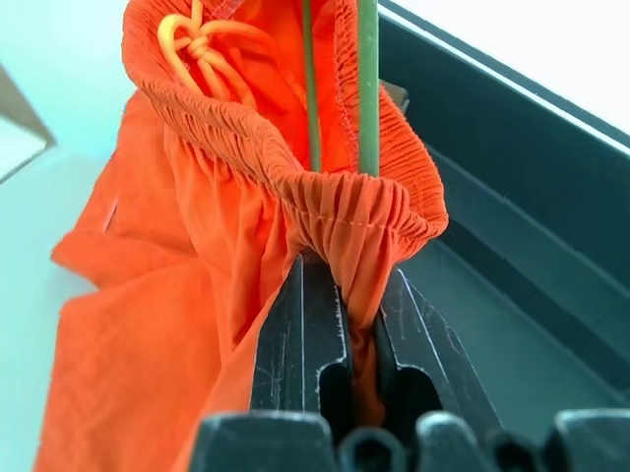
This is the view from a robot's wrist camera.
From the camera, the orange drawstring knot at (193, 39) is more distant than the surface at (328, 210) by 0.06 m.
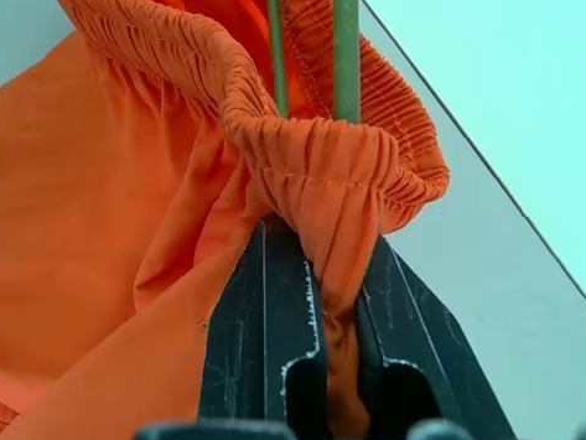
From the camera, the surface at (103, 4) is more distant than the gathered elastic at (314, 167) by 0.04 m.
